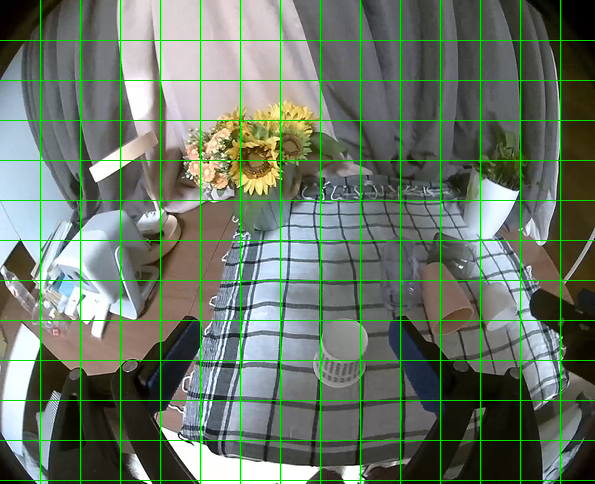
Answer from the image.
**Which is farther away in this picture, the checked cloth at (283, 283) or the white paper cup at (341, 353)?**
checked cloth

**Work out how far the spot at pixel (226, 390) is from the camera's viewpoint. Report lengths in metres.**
0.277

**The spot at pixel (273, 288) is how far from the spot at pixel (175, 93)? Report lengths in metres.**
0.511

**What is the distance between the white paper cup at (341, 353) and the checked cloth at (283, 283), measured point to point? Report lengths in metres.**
0.210

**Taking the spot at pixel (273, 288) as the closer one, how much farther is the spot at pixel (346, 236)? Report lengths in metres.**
0.082

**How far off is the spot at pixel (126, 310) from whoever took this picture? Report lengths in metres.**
0.372

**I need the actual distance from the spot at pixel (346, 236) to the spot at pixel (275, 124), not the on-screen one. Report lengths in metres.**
0.273

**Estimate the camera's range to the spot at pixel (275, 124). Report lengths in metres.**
0.355

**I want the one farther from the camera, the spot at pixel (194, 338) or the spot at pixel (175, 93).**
spot at pixel (175, 93)

